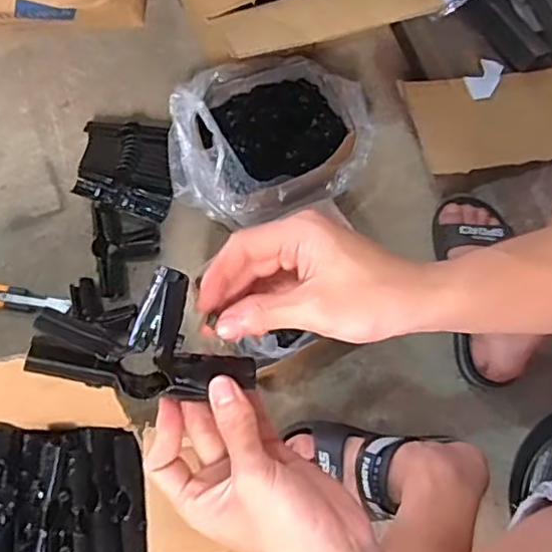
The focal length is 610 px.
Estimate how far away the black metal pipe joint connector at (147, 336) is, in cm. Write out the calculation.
Edges: (24, 364), (256, 364)
Real size ≈ 14.0 cm
Apparent size = 256 − 24 = 232 px
Depth = focal length × real size / apparent size = 610 × 14.0 / 232 = 36.8 cm
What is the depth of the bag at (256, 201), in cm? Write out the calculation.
Edges: (169, 141), (371, 141)
Real size ≈ 27.0 cm
Apparent size = 371 − 169 = 202 px
Depth = focal length × real size / apparent size = 610 × 27.0 / 202 = 81.5 cm
